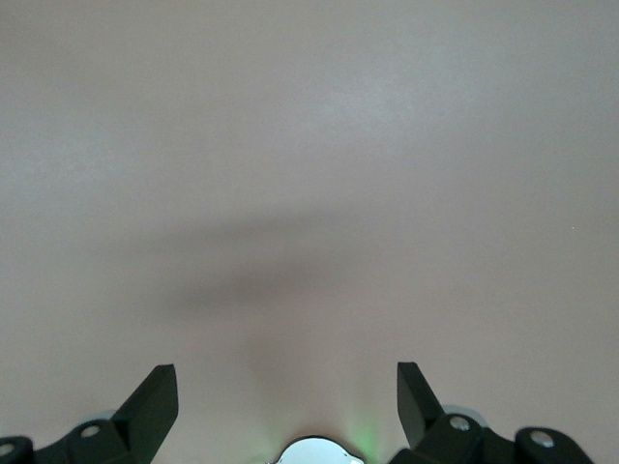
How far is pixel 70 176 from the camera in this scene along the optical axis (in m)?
0.627

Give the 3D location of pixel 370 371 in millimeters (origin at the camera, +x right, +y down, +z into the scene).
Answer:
(107, 250, 676)

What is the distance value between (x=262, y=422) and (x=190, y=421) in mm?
141

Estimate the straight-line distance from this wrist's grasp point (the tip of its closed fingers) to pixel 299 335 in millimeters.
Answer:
519

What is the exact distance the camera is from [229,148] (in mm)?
605

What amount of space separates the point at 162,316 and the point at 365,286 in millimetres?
367

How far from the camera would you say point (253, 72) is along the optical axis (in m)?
0.579

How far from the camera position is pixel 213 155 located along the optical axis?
0.609 m

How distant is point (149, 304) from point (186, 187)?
0.738ft

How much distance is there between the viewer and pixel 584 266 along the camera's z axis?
0.617 metres

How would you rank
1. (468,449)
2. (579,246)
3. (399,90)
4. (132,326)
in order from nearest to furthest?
(468,449), (399,90), (579,246), (132,326)

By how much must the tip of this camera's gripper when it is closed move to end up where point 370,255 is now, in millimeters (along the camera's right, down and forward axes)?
(110, -23, 467)

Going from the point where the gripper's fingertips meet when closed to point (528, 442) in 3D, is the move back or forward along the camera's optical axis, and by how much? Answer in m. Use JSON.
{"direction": "back", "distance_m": 0.069}

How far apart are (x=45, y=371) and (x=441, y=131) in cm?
83.5

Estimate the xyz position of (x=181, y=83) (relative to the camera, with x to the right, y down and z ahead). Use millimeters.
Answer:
(-206, -237, 587)

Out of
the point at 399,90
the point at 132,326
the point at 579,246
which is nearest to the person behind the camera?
the point at 399,90

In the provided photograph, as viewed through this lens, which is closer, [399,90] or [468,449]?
[468,449]

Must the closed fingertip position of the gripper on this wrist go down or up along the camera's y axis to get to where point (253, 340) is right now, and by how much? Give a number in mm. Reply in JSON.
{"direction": "down", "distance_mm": 134}

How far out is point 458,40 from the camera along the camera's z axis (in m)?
0.556

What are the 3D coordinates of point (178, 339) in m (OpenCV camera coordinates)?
(-0.244, 0.194, 0.680)

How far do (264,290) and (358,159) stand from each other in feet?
0.896

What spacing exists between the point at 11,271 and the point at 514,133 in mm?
889

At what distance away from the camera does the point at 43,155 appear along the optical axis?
0.621 meters

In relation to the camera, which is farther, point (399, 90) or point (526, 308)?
point (526, 308)

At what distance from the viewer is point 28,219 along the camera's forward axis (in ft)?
2.118

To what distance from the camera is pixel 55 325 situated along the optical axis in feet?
2.247

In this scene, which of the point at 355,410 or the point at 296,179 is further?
the point at 355,410
